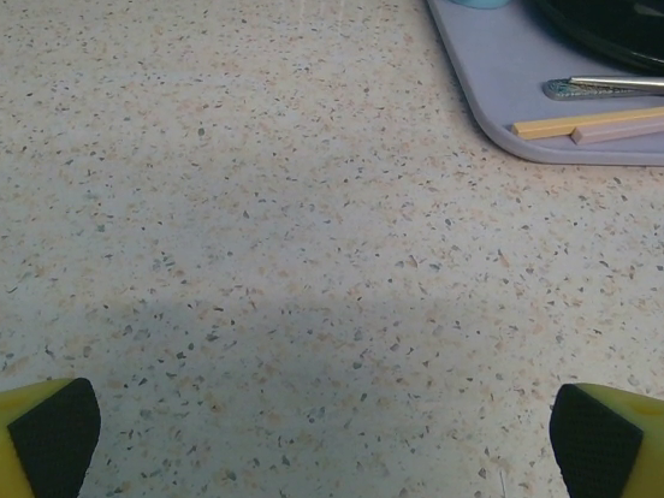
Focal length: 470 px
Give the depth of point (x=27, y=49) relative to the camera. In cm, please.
25.3 centimetres

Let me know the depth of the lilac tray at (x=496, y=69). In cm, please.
27.8 centimetres

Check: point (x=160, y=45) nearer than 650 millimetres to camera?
yep

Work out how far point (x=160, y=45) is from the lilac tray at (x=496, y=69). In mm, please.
199 millimetres

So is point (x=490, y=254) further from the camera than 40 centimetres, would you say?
nope

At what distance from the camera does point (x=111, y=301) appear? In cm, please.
17.3 centimetres

